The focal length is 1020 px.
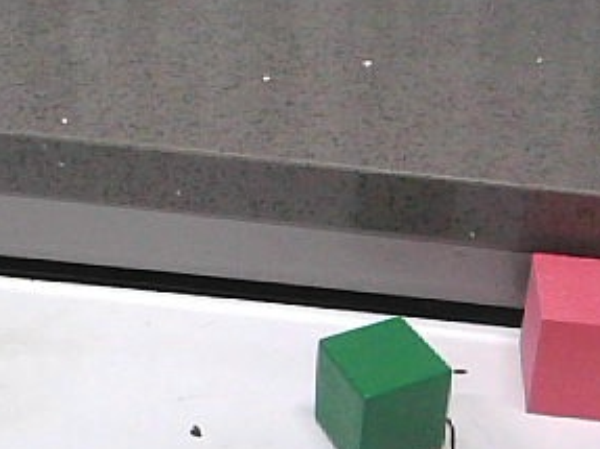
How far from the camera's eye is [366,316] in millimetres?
605

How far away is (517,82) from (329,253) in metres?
0.187

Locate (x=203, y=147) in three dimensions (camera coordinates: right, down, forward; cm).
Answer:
(-5.4, -4.4, 57.7)

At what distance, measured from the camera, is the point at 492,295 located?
594 mm

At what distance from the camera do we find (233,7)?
0.779m

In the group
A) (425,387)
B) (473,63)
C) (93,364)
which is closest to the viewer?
(425,387)

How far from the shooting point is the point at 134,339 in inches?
22.97

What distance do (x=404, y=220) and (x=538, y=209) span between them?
7.4 cm

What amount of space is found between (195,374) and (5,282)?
0.470 ft

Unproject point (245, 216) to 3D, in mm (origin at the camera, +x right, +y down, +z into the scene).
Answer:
(-31, -5, 590)

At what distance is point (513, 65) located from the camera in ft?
2.293

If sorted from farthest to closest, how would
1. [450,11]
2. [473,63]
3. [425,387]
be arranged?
[450,11]
[473,63]
[425,387]

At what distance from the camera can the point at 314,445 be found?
0.516 metres

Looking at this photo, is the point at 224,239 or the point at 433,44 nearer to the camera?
the point at 224,239

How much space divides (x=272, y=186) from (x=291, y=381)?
10.6cm

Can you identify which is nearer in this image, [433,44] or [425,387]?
[425,387]

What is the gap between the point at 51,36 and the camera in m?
0.707

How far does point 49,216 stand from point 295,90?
16.7 cm

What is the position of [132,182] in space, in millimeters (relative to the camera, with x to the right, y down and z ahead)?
(-95, -24, 589)

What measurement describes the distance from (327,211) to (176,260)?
0.099 metres

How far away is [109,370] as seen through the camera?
561mm

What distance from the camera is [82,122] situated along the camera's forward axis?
59.7 cm
